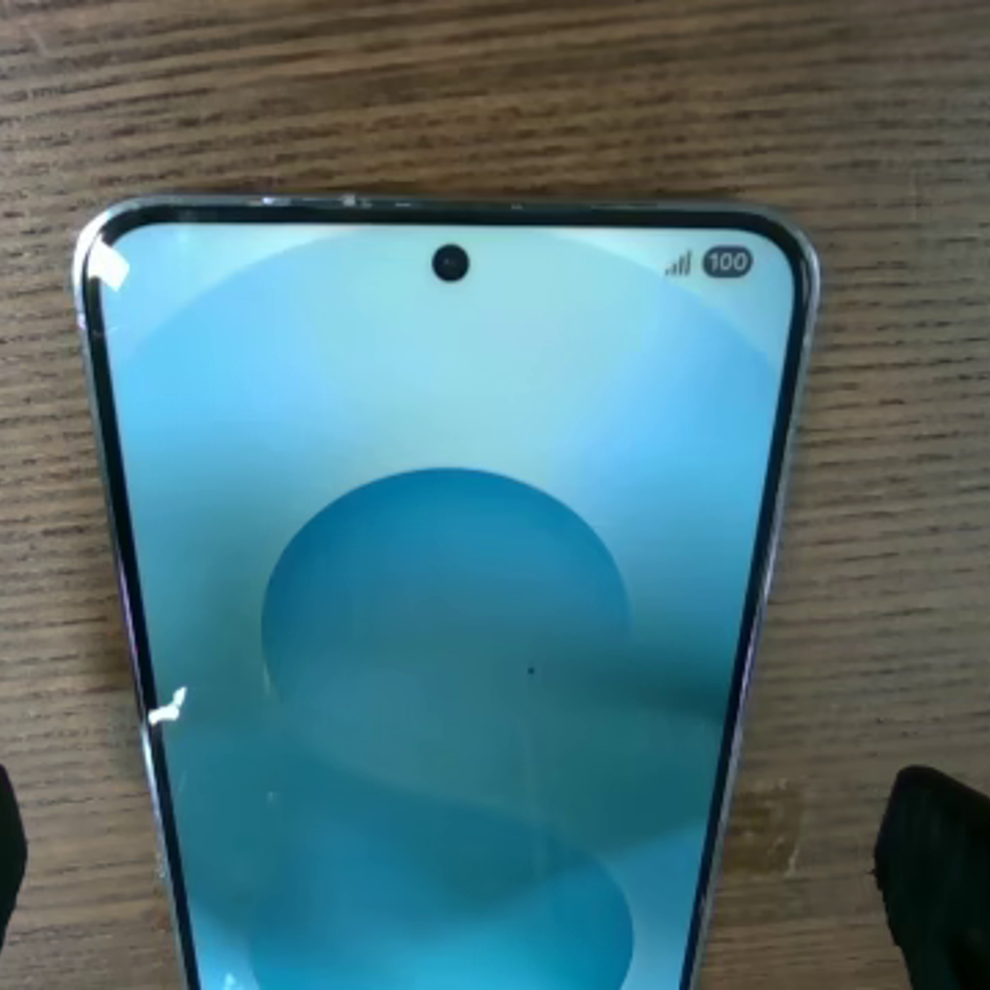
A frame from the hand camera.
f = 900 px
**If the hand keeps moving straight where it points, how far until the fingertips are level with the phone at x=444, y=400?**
I'd say 1.5 centimeters.

